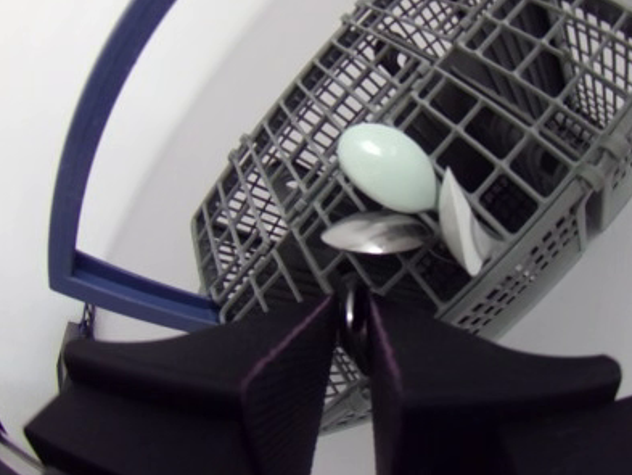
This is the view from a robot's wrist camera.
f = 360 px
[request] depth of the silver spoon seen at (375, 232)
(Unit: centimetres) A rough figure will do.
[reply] 10 centimetres
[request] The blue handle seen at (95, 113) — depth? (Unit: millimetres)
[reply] 83 millimetres
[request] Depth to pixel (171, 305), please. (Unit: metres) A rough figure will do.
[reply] 0.15 metres
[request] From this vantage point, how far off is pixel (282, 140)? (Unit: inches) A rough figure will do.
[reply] 7 inches
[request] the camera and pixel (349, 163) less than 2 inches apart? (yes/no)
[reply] no
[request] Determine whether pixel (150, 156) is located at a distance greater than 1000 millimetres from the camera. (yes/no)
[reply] no
